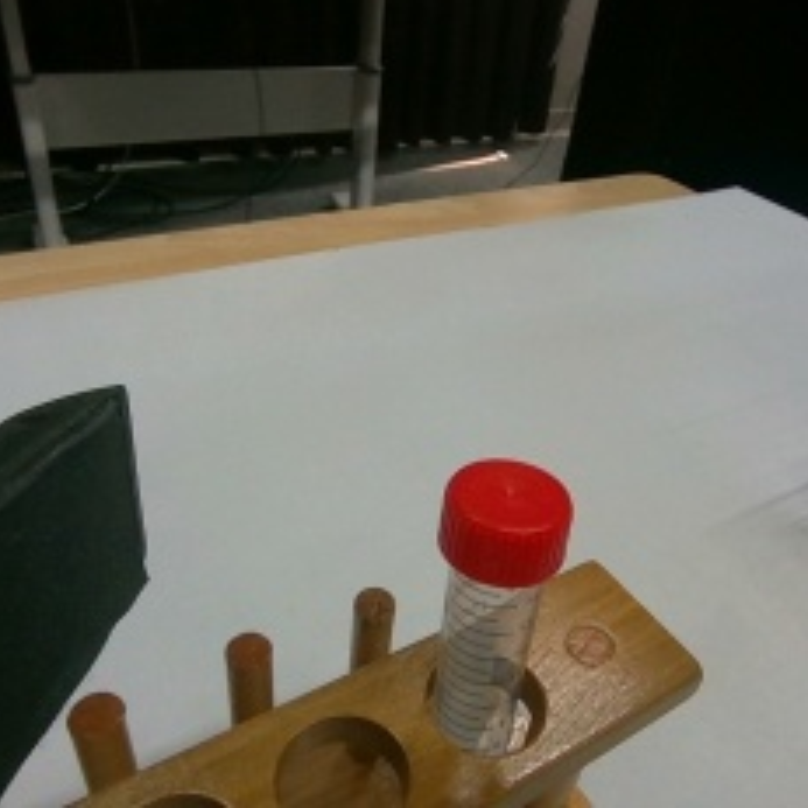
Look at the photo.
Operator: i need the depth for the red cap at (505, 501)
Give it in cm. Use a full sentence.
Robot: The red cap at (505, 501) has a depth from the camera of 12.1 centimeters.
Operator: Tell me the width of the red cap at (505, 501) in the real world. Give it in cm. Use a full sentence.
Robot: The red cap at (505, 501) is roughly 2.0 centimeters across.
